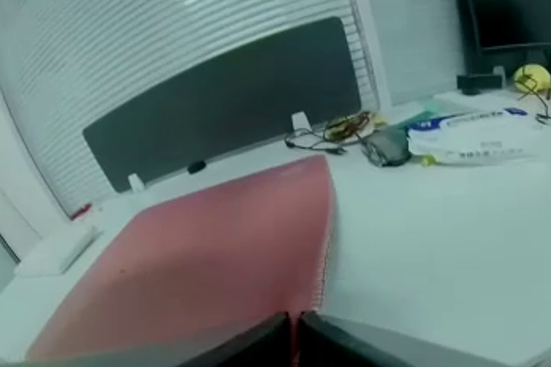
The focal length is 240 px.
the dark monitor @ x=238, y=100 physical width ... 23.3 cm
the dark monitor @ x=238, y=100 depth ... 55.1 cm
